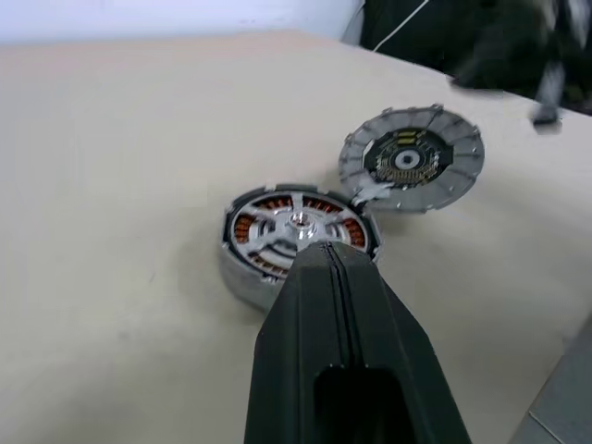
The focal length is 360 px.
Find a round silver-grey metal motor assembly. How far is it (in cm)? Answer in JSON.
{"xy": [413, 159], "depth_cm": 23.8}
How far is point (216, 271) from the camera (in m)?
0.208
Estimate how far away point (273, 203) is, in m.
0.221
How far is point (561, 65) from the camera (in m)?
0.167
